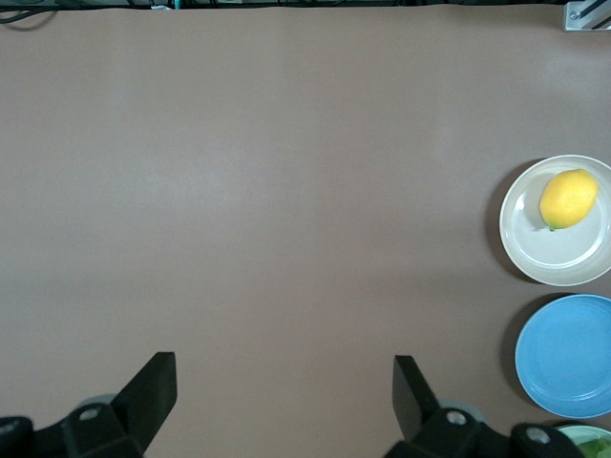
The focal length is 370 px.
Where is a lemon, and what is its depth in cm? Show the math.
Location: (568, 198)
Endpoints: (556, 174), (580, 221)
Size in the image = sqrt((580 - 556)^2 + (221 - 174)^2) = 53 px
True size: about 7.4 cm
Depth = focal length * true size / size in the image = 370 * 7.4 / 53 = 51.7 cm
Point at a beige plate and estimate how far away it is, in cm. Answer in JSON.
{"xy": [535, 243], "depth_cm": 56.8}
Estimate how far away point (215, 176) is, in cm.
59.5
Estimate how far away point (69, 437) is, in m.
0.095
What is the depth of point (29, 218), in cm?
61.3
